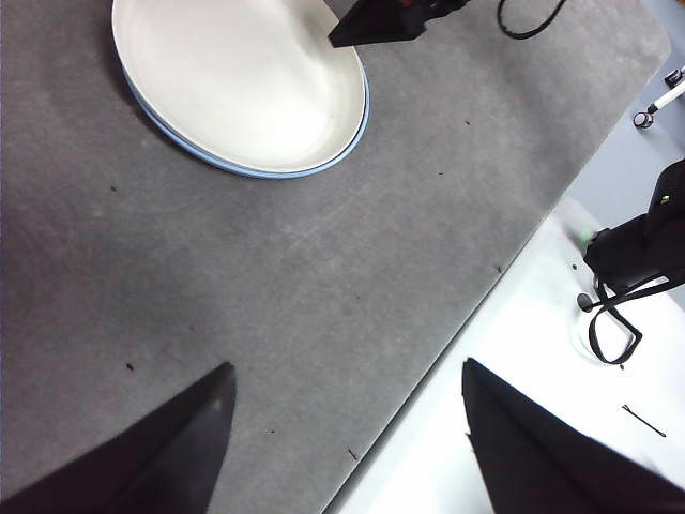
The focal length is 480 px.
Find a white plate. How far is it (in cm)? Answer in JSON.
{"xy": [243, 80], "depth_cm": 40.4}
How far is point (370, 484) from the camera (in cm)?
33.7
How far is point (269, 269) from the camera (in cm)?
36.2
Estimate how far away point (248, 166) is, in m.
0.36
